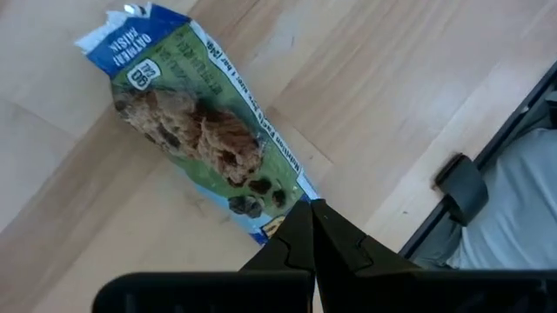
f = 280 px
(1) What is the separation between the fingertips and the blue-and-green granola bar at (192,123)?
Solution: I'd put it at 2.1 inches.
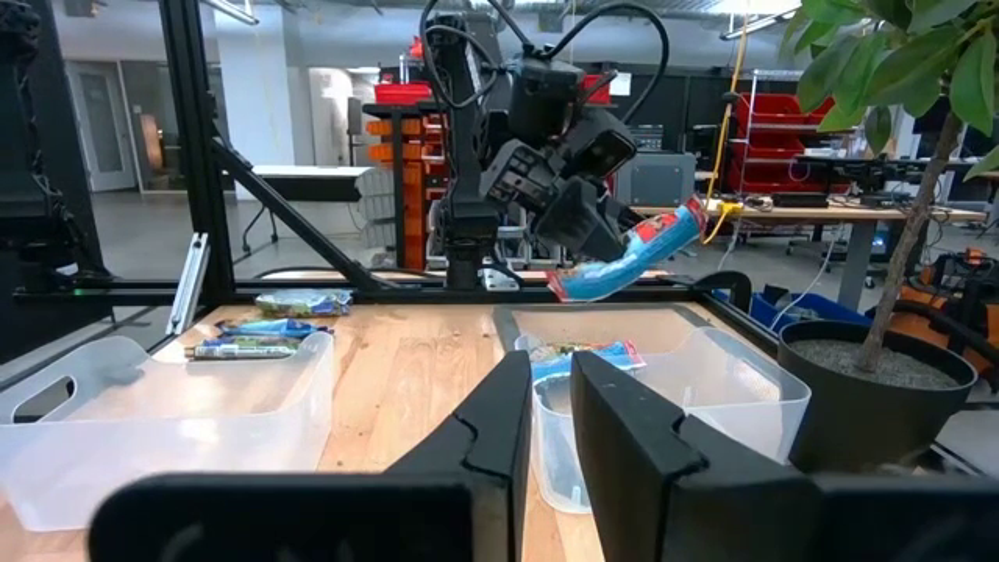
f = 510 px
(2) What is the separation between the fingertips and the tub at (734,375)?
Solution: I'd put it at 15.2 inches.
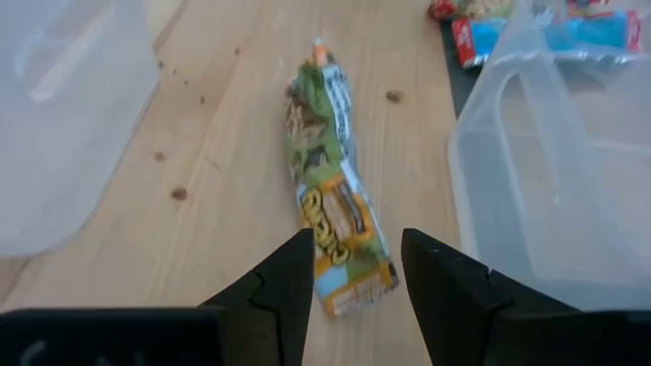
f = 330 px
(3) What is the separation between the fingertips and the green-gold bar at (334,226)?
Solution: I'd put it at 0.8 inches.
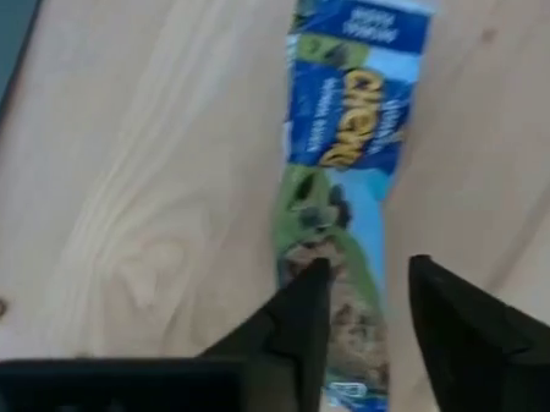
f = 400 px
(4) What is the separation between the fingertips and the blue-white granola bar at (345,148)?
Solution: I'd put it at 1.3 inches.
